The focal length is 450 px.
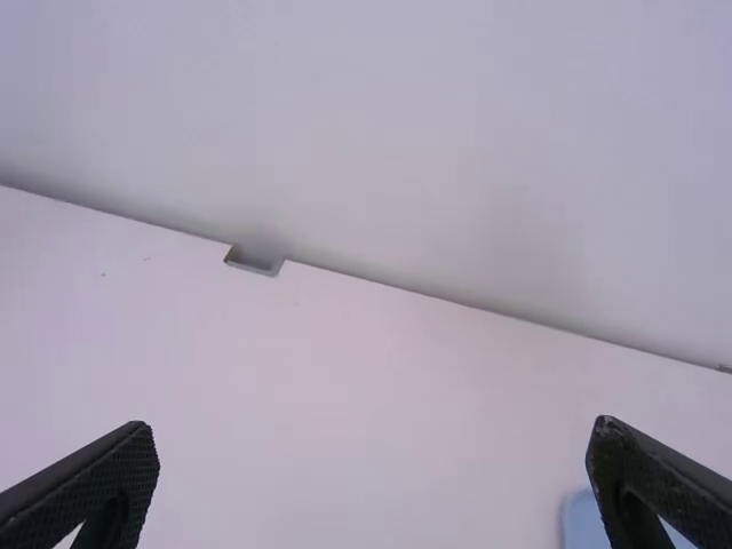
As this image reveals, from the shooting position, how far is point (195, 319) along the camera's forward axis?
461mm

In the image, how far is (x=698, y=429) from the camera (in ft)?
1.499

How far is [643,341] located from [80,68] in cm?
68.0

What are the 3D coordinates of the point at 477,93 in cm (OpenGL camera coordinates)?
(9.1, 15.5, -37.1)

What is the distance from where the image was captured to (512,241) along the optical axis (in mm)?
472

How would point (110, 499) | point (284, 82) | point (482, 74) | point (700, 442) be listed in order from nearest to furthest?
point (110, 499) < point (482, 74) < point (284, 82) < point (700, 442)

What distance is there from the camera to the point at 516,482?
39.5 centimetres

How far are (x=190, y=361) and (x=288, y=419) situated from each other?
112 millimetres

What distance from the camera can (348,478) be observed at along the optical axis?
37.8cm

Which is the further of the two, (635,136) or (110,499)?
(635,136)

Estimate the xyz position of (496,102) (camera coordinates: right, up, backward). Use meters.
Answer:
(0.108, 0.148, -0.373)

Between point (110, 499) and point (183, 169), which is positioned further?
point (183, 169)

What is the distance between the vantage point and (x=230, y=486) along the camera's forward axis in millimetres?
360

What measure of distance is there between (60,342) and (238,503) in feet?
0.769

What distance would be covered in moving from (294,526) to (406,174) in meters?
0.325

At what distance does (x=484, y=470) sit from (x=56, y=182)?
1.962 feet

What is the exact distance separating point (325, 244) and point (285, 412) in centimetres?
20.7

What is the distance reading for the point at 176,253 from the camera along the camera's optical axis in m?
0.519

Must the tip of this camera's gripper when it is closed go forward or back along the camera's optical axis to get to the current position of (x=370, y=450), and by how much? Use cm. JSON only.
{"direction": "forward", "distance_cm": 30.2}

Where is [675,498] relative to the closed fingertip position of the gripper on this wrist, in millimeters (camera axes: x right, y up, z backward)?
(47, 1, 27)

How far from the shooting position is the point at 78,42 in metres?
0.418

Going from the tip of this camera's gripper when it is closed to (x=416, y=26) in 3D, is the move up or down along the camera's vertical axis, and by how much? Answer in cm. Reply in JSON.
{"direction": "up", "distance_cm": 23.1}

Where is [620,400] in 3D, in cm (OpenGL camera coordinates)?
(26.6, -12.7, -46.7)

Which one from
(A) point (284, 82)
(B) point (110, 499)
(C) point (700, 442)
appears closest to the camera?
(B) point (110, 499)

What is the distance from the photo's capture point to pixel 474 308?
55.3cm

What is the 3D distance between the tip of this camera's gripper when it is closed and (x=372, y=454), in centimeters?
32.2

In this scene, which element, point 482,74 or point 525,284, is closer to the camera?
point 482,74
